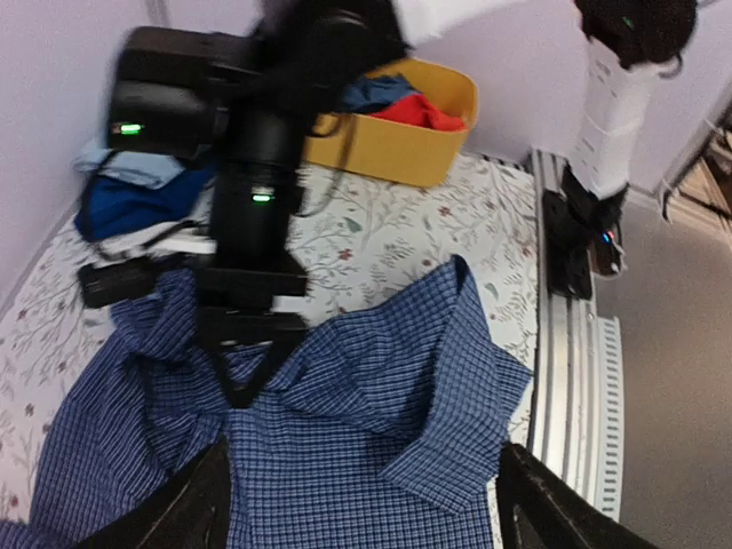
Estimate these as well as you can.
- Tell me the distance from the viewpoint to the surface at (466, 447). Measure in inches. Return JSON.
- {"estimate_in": 12.9}
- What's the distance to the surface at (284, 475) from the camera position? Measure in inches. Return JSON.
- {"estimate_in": 12.7}
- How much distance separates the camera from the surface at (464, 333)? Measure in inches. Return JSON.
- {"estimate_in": 15.1}
